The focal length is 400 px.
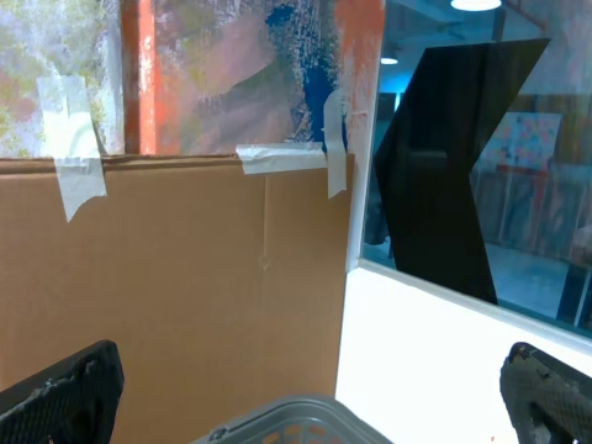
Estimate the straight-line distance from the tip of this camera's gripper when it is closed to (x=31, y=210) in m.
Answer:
0.464

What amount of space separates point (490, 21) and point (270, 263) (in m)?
0.529

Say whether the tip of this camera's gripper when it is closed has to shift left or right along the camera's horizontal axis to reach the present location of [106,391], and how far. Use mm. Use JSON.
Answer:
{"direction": "left", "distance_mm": 47}

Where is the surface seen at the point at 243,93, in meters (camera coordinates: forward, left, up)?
(0.601, 0.078, 0.192)

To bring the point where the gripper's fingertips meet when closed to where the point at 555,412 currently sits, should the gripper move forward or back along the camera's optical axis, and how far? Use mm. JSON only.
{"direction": "back", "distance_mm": 21}

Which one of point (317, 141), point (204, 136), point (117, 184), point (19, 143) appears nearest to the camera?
point (19, 143)

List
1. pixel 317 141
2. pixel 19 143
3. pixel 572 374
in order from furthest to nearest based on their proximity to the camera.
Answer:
pixel 317 141, pixel 19 143, pixel 572 374

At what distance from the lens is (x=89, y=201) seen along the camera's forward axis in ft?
1.596

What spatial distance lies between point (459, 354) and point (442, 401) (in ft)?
0.345

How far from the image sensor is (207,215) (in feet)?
1.959

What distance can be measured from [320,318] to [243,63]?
1.668ft

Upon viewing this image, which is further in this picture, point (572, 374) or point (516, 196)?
point (516, 196)

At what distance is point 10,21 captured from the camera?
1.361ft

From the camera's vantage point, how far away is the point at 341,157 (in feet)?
2.486

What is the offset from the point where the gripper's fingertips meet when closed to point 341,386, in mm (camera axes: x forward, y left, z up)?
(837, -104, -352)

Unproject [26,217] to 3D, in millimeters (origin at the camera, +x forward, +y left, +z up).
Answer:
(448, 297, 5)

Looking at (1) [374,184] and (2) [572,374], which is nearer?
(2) [572,374]

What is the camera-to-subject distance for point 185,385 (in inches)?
25.13

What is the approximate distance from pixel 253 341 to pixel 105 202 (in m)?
0.356

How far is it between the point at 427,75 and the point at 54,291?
66.5 cm

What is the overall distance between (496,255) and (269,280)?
38.6cm

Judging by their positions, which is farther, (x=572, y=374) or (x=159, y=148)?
(x=159, y=148)

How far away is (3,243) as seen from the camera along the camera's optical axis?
440 millimetres

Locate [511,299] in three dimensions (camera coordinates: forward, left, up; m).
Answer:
(0.642, -0.353, -0.127)

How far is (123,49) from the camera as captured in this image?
486 millimetres

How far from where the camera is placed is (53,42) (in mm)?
439

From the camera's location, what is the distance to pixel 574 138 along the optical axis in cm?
54.9
